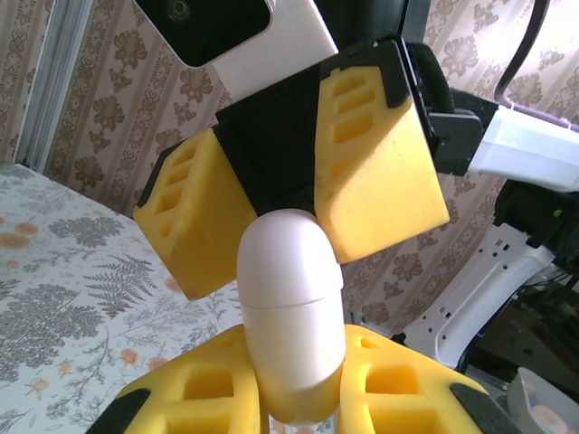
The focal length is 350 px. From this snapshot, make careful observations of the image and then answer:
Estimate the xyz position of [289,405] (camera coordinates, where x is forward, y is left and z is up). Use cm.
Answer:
(6.7, 0.1, -3.6)

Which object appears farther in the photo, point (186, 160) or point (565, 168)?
point (565, 168)

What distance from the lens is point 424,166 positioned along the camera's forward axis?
0.083m

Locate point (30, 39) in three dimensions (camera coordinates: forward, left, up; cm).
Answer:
(62.2, 46.7, 31.8)

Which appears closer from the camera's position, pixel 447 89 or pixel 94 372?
pixel 447 89

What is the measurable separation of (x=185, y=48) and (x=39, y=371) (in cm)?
38.0

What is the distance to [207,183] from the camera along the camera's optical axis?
114mm

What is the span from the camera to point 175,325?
505 millimetres

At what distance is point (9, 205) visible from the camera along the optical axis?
56.0cm

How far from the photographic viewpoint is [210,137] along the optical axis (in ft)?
0.417

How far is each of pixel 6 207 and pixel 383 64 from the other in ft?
2.164

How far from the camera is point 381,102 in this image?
0.291ft

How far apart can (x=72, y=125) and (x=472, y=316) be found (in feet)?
2.631

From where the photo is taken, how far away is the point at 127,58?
682 mm

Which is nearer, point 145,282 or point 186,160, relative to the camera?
point 186,160

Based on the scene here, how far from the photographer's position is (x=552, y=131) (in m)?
0.311

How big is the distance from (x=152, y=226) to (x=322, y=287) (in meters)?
0.060

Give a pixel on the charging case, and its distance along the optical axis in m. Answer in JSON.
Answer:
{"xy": [289, 299], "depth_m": 0.064}
